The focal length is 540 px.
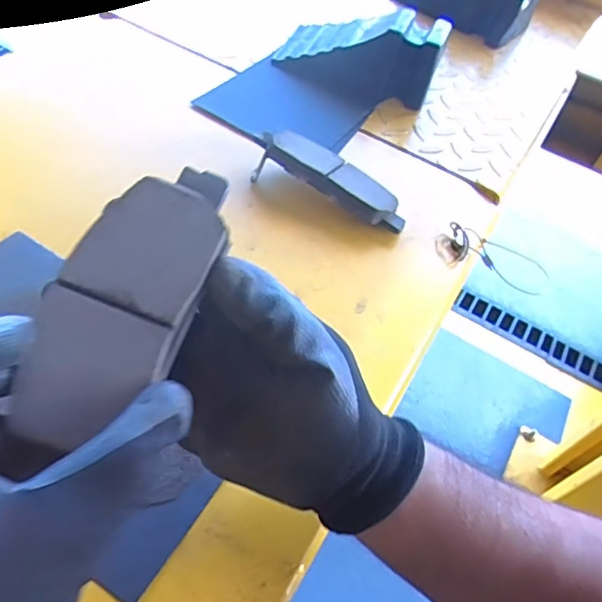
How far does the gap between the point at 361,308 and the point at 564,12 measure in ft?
2.368

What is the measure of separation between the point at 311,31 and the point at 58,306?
0.524 m

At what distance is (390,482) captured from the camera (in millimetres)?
262

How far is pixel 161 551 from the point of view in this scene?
0.280m

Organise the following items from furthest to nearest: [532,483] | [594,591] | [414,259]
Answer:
[532,483] → [414,259] → [594,591]

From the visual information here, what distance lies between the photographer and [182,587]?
0.274 meters

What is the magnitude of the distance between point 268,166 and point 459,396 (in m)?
1.425

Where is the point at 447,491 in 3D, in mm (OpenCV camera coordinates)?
(73, 94, 273)

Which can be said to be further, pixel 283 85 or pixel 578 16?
pixel 578 16

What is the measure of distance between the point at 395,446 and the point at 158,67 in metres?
0.465

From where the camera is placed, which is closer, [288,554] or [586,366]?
[288,554]

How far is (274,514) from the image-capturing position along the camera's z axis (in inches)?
11.79

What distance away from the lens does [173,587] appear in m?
0.273

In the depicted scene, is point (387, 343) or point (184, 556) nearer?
point (184, 556)

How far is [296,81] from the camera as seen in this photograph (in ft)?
1.923

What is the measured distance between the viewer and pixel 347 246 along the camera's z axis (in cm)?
43.7

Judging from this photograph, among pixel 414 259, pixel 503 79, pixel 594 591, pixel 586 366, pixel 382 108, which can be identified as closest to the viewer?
pixel 594 591

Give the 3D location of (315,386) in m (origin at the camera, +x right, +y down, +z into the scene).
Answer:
(0.006, 0.036, 0.234)

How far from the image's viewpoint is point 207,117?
20.28 inches

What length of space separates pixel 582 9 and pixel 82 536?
987mm

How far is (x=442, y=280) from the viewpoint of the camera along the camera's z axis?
1.458ft

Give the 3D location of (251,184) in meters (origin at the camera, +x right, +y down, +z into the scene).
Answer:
(-0.043, -0.101, 0.467)

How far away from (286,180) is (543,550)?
0.311 meters
